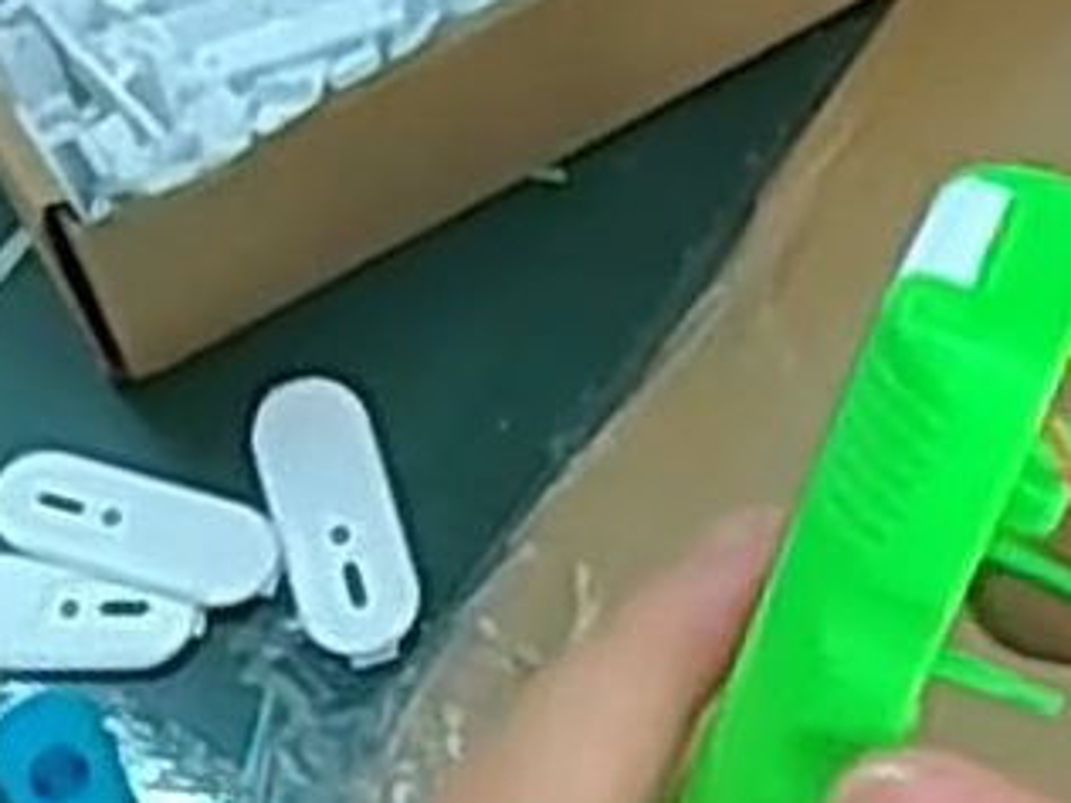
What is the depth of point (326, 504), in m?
0.435
